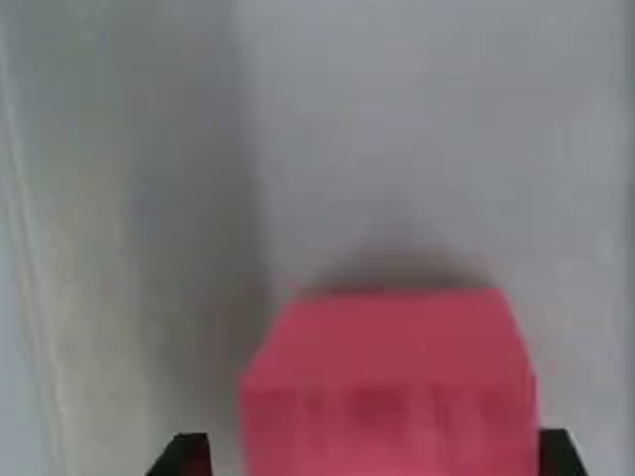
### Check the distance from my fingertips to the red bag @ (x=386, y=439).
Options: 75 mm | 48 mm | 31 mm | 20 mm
31 mm

